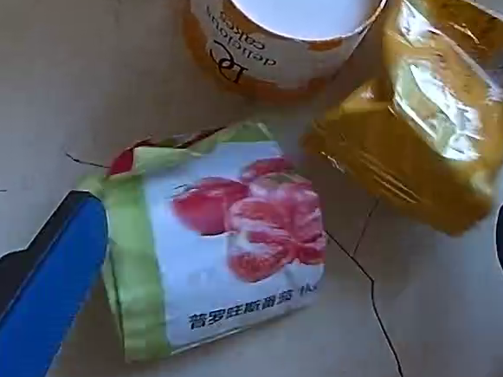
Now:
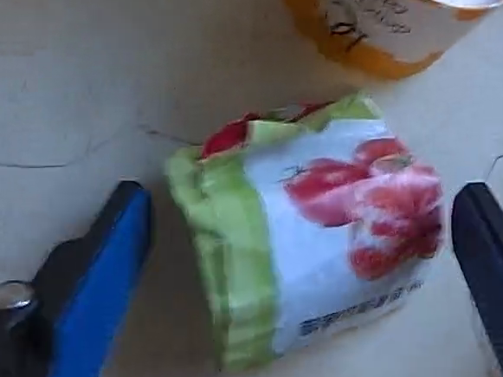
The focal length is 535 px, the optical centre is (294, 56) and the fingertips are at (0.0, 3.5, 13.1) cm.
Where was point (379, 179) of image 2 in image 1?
[257, 194]
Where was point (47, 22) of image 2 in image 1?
out of view
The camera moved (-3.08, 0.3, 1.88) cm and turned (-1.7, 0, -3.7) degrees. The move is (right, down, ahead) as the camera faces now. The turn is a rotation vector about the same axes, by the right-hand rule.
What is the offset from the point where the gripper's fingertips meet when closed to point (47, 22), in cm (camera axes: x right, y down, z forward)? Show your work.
Match in image 1: out of view, so can't triangulate
Estimated depth ≈ 12.8 cm
Right of the camera ≈ -6.4 cm
Down from the camera ≈ -0.9 cm
Offset = (right, down, depth) − fingertips = (-6.4, -0.9, 12.8) − (0.0, 3.5, 13.1) = (-6.4, -4.4, -0.3) cm
Is that point where the fingertips would close? no
